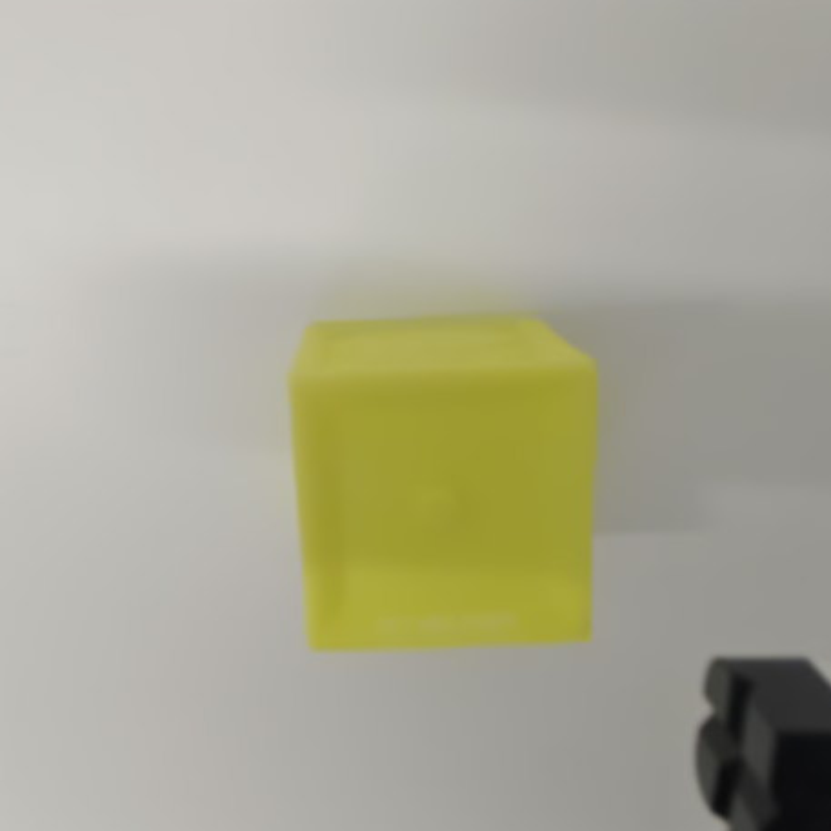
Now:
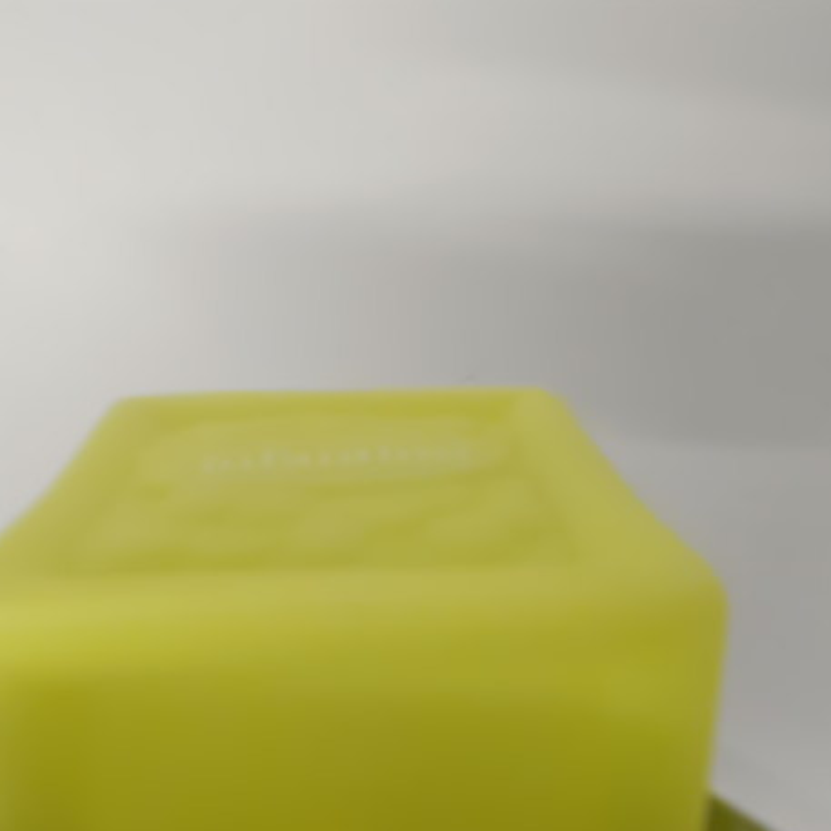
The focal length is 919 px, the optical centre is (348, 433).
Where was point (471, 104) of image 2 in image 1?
[568, 122]
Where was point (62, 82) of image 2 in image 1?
[84, 105]
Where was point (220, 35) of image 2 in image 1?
[271, 46]
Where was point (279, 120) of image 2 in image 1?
[339, 145]
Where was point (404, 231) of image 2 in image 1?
[486, 272]
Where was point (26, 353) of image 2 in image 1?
[42, 421]
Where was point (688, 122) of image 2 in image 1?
[824, 139]
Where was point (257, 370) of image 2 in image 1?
hidden
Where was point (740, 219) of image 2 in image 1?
out of view
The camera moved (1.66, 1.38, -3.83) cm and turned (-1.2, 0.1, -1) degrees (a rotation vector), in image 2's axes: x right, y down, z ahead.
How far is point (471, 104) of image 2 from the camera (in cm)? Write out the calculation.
In image 1: (568, 122)
Lens distortion: small
Without the rotation = (568, 122) rotated by (1.2, -0.1, 1) degrees = (574, 104)
Disparity in x = 574 - 471 = 103 px
Pixels from centre = 574 - 348 = 226 px
Depth = (focal length * move right - pixels from centre * move ahead) / disparity = (919 * 1.66 - 226 * (-3.83)) / 103 = (1525.54 - (-865.58)) / 103 = 2391.12 / 103 = 23.2 cm
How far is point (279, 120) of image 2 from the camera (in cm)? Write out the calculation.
In image 1: (339, 145)
Lens distortion: small
Without the rotation = (339, 145) rotated by (1.2, -0.1, 1) degrees = (343, 124)
Disparity in x = 343 - 279 = 64 px
Pixels from centre = 343 - 348 = -5 px
Depth = (focal length * move right - pixels from centre * move ahead) / disparity = (919 * 1.66 - (-5) * (-3.83)) / 64 = (1525.54 - 19.15) / 64 = 1506.39 / 64 = 23.5 cm
